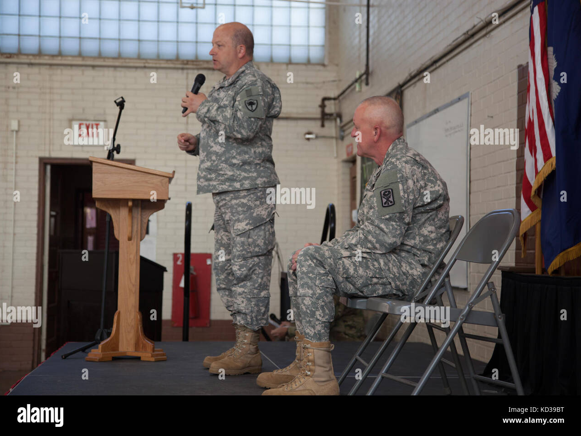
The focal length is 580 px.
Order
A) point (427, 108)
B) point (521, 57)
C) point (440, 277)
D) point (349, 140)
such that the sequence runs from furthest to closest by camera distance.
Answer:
point (349, 140)
point (427, 108)
point (521, 57)
point (440, 277)

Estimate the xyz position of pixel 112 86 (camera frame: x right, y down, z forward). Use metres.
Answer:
(-2.17, -1.60, 7.11)

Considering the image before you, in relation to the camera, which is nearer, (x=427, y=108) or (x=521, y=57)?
(x=521, y=57)

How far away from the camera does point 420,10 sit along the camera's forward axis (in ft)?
15.6

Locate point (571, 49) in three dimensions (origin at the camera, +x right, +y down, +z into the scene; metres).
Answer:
(1.14, -0.69, 2.37)

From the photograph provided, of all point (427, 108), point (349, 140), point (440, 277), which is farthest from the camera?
point (349, 140)

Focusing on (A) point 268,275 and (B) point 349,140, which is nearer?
(A) point 268,275

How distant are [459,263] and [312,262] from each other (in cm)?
223

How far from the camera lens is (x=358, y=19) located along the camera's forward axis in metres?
6.49

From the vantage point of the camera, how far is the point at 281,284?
582 centimetres

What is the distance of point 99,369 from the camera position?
2.68 meters

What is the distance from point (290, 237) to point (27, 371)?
3523mm

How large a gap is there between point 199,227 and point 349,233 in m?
5.13

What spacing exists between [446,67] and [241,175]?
91.3 inches

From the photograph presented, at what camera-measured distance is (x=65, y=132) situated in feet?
23.0

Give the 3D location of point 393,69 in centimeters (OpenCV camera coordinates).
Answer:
(97, -139, 543)

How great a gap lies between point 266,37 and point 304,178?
1821 millimetres

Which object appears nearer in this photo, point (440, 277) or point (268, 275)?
point (440, 277)

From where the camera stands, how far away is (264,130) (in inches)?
108

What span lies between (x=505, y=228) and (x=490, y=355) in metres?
1.71

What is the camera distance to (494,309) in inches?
75.2

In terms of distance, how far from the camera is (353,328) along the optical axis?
4.52 meters

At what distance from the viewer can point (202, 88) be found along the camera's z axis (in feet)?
23.2
